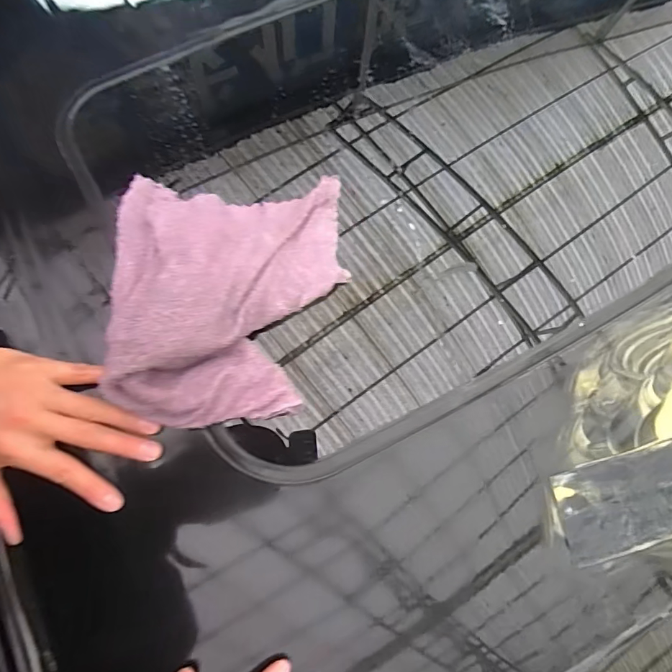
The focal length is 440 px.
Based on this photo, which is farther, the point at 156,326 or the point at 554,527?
the point at 554,527

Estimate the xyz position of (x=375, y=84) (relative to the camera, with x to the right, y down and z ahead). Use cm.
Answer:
(12.1, -77.9, 138.6)

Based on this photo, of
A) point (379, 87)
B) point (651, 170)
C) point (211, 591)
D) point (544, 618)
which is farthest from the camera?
point (651, 170)

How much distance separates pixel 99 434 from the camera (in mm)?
332

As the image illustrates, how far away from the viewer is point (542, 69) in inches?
63.97

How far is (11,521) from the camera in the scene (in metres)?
0.339

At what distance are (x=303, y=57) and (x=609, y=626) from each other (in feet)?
5.029

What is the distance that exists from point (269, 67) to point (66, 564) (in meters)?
1.464

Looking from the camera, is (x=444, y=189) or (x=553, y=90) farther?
(x=553, y=90)

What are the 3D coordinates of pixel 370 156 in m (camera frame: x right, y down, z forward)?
(0.118, -0.619, 1.537)

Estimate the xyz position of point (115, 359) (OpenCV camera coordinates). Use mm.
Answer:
(-155, 16, 309)

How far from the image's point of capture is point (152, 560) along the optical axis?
51.9 centimetres

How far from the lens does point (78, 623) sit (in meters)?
0.475

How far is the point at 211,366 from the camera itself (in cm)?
34.6

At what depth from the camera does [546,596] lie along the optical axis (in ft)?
1.147

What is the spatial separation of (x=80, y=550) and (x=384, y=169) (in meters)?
1.363

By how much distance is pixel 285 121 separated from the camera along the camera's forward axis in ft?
4.817

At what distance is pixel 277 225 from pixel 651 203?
1323 millimetres

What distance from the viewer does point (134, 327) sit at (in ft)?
1.041

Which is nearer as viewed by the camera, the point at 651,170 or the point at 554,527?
the point at 554,527

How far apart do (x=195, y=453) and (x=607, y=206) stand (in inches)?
62.04

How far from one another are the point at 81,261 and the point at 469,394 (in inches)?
15.38

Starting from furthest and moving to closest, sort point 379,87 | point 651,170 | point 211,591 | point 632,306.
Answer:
point 651,170 → point 379,87 → point 211,591 → point 632,306
